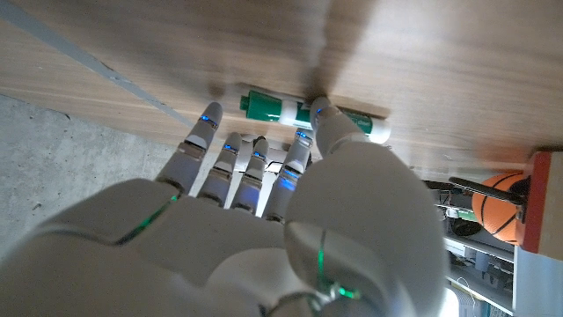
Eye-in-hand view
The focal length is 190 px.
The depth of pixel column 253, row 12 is 7.4 centimetres.
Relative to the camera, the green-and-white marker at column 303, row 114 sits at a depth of 14.0 centimetres.
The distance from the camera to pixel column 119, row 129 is 40.3 centimetres.
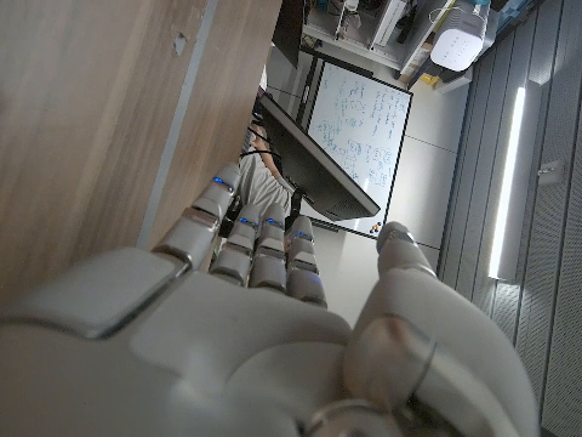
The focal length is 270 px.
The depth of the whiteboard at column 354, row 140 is 206.9 centimetres.
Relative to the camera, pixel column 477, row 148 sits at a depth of 209.5 centimetres.
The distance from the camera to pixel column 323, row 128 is 208.5 centimetres.
